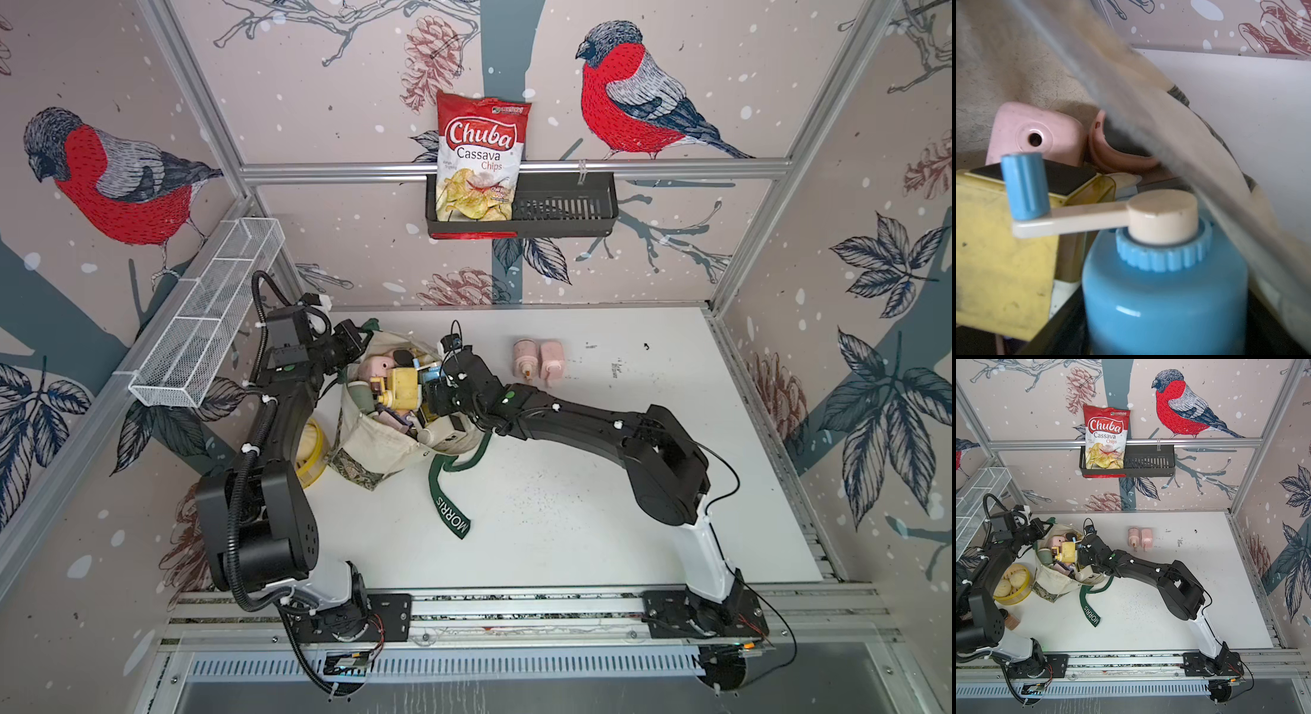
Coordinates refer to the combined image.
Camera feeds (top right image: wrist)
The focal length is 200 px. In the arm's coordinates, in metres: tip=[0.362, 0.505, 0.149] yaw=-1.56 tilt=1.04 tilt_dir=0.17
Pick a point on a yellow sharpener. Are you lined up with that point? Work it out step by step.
Yellow sharpener: pixel (999, 261)
Spot straight below the gripper: (1163, 289)
Gap right in the picture ≈ -0.067 m
Gap up in the picture ≈ 0.009 m
Picture right, in the arm's axes = (cos(yaw), sin(yaw)) = (cos(-1.56), sin(-1.56)) = (0.011, -1.000)
Picture up, in the arm's axes = (-sin(yaw), cos(yaw)) = (1.000, 0.011)
Move = gap right · picture right + gap up · picture up = -0.067 · (0.011, -1.000) + 0.009 · (1.000, 0.011) = (0.008, 0.067) m
Target = tip + move = (0.362, 0.505) + (0.008, 0.067) = (0.370, 0.572) m
Distance to move = √(0.008² + 0.067²) = 0.067 m
Lined up (within 0.02 m)? 0.067 ≥ 0.02, so no
